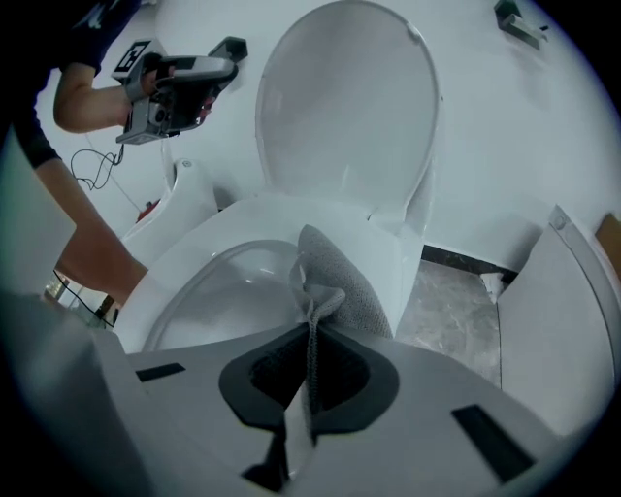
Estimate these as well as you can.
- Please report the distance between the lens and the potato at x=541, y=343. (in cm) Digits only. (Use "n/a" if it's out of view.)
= n/a
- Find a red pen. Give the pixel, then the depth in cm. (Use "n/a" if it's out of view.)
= n/a
- In this picture, how far from the camera is the surface at x=403, y=173, in cm? Digits only.
= 19.1
- How far off is the toilet seat at x=198, y=255 from whoever took this picture, in cm? Digits only. (Use "n/a" if it's out of view.)
= 22.3
